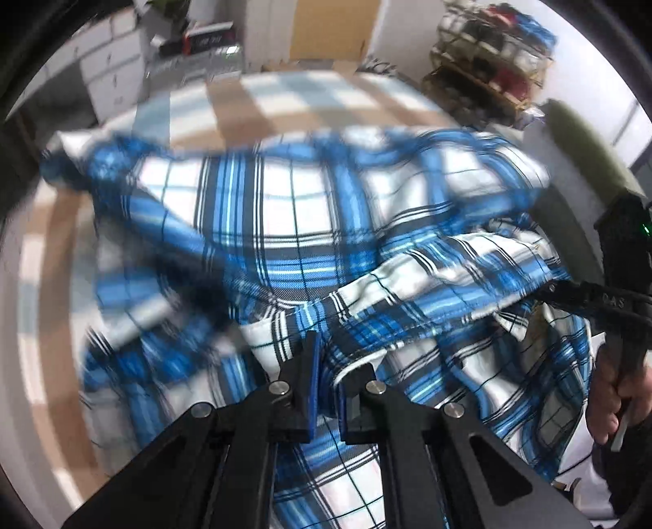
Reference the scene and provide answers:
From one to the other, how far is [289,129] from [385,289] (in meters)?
0.233

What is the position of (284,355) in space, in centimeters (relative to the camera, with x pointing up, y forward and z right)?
(-3.8, 11.6, -2.0)

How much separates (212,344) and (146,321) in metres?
0.048

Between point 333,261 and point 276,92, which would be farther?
point 276,92

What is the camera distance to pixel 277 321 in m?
0.123

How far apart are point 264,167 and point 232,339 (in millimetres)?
114

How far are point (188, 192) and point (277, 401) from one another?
134mm

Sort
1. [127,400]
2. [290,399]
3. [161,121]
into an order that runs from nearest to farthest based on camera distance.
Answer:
1. [290,399]
2. [127,400]
3. [161,121]

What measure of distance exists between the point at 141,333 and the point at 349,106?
1.202 feet

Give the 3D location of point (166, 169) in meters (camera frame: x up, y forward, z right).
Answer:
(0.075, 0.138, -0.111)

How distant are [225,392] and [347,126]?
311 mm

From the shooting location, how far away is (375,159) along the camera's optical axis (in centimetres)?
17.7

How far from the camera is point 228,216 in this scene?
13.9 centimetres

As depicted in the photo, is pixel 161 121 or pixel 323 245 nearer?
pixel 323 245

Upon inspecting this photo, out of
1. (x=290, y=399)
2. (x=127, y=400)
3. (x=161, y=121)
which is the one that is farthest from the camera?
(x=161, y=121)

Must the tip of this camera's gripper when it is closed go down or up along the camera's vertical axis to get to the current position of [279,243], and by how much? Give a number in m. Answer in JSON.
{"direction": "up", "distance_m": 0.054}

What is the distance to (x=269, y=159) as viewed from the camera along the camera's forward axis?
0.525 feet

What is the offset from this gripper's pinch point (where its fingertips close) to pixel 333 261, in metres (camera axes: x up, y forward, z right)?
(0.044, 0.018, 0.005)

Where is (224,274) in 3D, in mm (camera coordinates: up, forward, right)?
(1, 124, -53)

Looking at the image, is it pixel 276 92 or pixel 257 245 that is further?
pixel 276 92

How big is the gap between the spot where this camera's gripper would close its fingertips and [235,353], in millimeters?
54

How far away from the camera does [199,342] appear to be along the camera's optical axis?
0.137 m

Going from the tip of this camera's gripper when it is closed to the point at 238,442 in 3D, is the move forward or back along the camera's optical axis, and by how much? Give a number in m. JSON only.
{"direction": "back", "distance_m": 0.079}

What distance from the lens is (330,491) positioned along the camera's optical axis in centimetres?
11.5

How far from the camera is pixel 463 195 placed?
148 mm

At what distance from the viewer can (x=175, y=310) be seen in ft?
0.451

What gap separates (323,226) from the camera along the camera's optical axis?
0.498ft
